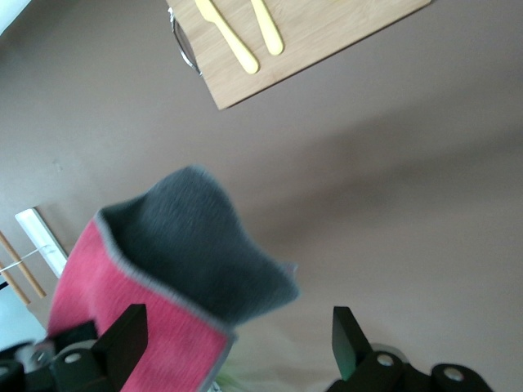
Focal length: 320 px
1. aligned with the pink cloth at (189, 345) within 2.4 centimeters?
No
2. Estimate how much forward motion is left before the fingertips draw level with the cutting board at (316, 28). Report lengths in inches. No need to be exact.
Roughly 11 inches
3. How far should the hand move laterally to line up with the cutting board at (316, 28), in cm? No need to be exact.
9 centimeters to the right
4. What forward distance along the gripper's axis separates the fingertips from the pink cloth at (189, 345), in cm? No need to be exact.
Roughly 2 centimeters
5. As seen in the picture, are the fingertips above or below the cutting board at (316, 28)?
Below
